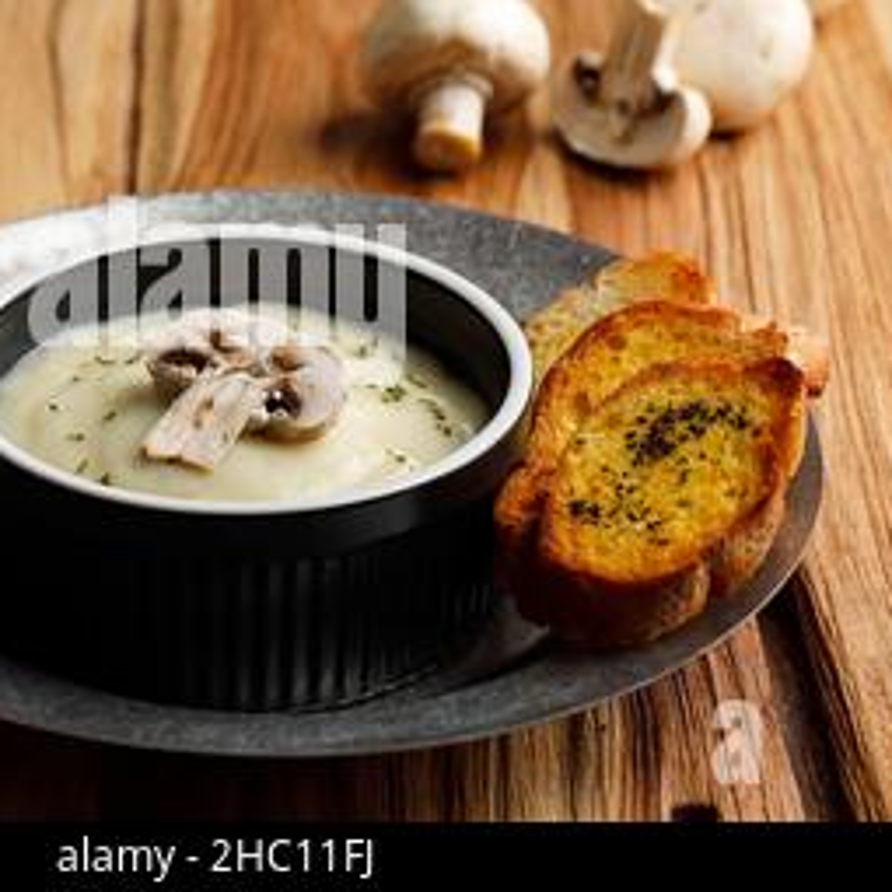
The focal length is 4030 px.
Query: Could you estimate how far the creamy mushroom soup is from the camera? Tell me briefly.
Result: Roughly 72.4 cm from the viewpoint.
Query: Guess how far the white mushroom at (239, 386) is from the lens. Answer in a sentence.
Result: I'd say 73.0 cm.
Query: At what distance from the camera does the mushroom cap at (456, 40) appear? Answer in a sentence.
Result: It's 94.8 cm away.
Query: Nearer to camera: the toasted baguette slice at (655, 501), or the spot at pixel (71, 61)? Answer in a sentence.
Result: The toasted baguette slice at (655, 501) is closer.
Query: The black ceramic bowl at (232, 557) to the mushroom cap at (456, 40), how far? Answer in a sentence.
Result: My estimate is 26.9 cm.
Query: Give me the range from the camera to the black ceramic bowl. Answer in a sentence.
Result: The black ceramic bowl sits about 70.8 cm away.
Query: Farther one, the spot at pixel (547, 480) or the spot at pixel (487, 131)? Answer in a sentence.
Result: I'd go with the spot at pixel (487, 131).
